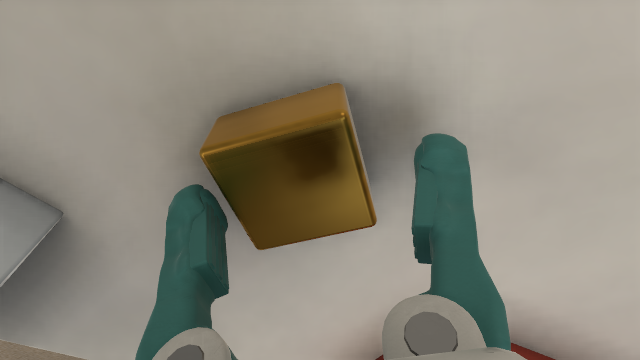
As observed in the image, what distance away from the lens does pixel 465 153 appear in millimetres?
101

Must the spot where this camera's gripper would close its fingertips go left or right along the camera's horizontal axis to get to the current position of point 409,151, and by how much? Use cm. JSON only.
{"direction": "right", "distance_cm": 4.0}

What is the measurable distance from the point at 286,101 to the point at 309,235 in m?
0.052

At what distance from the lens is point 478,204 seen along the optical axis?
0.157m

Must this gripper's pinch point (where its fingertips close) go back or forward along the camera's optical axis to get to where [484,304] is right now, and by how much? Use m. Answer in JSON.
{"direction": "back", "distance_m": 0.059}

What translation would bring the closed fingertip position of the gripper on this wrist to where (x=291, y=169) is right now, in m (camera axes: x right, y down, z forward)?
(-0.007, -0.005, -0.012)

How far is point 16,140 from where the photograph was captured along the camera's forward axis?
0.442 feet

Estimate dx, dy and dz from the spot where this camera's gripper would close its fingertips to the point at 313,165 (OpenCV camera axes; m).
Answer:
(0.000, -0.006, -0.013)

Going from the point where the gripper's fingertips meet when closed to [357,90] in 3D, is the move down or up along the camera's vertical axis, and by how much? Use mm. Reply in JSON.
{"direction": "up", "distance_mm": 35}

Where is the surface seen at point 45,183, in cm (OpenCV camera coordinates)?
(-12.4, 0.2, 14.8)

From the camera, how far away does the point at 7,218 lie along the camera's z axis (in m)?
0.139

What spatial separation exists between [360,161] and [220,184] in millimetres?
49

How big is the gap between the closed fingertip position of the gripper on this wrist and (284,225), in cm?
2.0

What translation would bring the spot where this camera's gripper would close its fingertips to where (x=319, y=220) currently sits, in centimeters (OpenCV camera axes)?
(0.2, 1.4, 0.2)

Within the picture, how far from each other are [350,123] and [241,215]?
0.178 feet

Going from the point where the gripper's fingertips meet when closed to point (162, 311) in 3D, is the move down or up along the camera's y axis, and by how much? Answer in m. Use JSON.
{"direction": "down", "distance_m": 0.032}

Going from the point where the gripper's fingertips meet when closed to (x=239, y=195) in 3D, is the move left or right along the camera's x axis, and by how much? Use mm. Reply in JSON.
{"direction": "left", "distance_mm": 27}

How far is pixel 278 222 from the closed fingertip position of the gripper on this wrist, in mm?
21

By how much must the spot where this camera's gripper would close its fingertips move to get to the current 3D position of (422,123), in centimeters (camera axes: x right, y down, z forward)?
(4.3, -2.4, 0.9)

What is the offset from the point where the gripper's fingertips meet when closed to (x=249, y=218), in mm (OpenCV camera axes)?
(-25, 13, 1)
